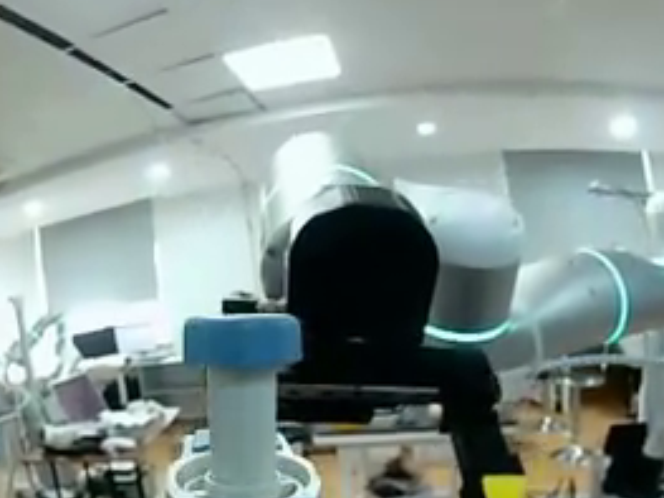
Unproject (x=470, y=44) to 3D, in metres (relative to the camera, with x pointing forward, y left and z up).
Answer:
(3.061, -0.864, 1.291)

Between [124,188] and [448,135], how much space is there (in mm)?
3090

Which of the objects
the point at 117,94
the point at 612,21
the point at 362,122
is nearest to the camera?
the point at 612,21

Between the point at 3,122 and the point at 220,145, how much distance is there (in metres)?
1.801

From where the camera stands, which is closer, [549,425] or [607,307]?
[607,307]

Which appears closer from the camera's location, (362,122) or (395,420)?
(395,420)

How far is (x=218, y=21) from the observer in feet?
8.214

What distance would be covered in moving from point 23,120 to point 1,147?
0.483m

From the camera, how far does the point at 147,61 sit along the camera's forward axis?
2.754 metres

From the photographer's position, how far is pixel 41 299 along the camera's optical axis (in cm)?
590.1

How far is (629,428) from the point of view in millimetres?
2242

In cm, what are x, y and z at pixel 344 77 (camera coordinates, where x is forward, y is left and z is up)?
(350.0, -11.7, 116.8)

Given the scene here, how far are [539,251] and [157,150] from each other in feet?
12.109

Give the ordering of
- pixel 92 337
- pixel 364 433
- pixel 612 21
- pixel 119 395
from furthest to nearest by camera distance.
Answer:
1. pixel 92 337
2. pixel 119 395
3. pixel 612 21
4. pixel 364 433

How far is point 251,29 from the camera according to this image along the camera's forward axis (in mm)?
2645

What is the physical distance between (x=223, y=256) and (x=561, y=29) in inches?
156.91

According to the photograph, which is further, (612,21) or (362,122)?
(362,122)

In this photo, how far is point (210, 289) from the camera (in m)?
5.551

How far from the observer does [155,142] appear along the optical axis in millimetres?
3898

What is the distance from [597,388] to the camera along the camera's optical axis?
4.646 m

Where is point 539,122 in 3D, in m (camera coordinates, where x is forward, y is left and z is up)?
(4.375, -1.793, 1.188)

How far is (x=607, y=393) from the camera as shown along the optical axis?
178.90 inches

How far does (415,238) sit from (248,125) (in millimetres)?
3852
